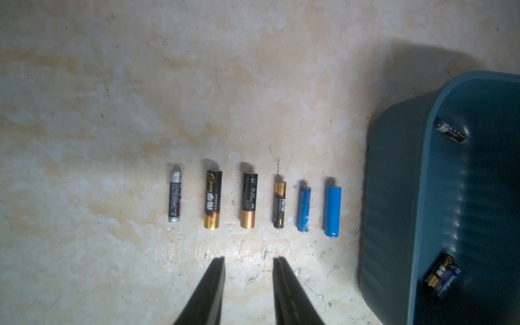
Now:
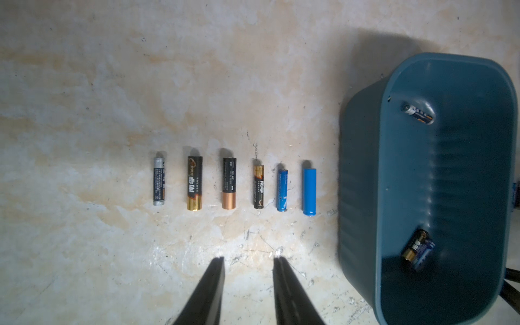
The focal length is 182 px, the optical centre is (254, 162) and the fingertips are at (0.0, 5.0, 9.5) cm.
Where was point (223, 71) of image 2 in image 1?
[248, 80]
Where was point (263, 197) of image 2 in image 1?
[284, 216]
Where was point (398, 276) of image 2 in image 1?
[421, 302]
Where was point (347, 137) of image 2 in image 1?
[375, 154]
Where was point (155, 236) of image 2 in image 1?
[168, 253]
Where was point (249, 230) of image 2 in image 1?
[267, 250]
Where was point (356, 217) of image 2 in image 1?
[379, 238]
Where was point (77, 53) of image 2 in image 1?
[93, 55]
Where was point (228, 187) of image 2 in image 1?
[248, 205]
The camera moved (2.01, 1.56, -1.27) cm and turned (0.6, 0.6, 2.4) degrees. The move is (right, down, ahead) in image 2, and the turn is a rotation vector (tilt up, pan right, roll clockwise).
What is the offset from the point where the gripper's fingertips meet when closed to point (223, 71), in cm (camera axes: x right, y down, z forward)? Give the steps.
Match in image 1: (248, 80)
Lens distortion: small
Corrected for the turn = (248, 80) rotated by (-0.6, -0.6, -2.4) degrees = (243, 83)
Disparity in x = 243 - 223 = 20 px
Pixels from centre = 243 - 254 = -11 px
Depth = (focal length * move right - pixels from centre * move ahead) / disparity = (182 * 2.01 - (-11) * (-1.27)) / 20 = (365.82 - 13.97) / 20 = 351.85 / 20 = 17.6 cm
Right of the camera ~ -3.0 cm
Down from the camera ~ -8.2 cm
From the fingertips = (right, down, depth) - fingertips = (-3.0, -8.2, 17.6) - (0.0, 5.0, 9.5) = (-3.0, -13.2, 8.1) cm
Between the fingers? no
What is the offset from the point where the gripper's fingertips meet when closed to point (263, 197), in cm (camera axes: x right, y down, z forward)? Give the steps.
Match in image 1: (284, 216)
Lens distortion: small
Corrected for the turn = (284, 216) rotated by (-0.6, -0.6, -2.4) degrees = (284, 217)
Disparity in x = 284 - 263 = 21 px
Pixels from centre = 284 - 254 = 30 px
Depth = (focal length * move right - pixels from centre * move ahead) / disparity = (182 * 2.01 - 30 * (-1.27)) / 21 = (365.82 - (-38.1)) / 21 = 403.92 / 21 = 19.2 cm
Right of the camera ~ 0.9 cm
Down from the camera ~ 3.4 cm
From the fingertips = (right, down, depth) - fingertips = (0.9, 3.4, 19.2) - (0.0, 5.0, 9.5) = (0.9, -1.6, 9.7) cm
Between the fingers? no
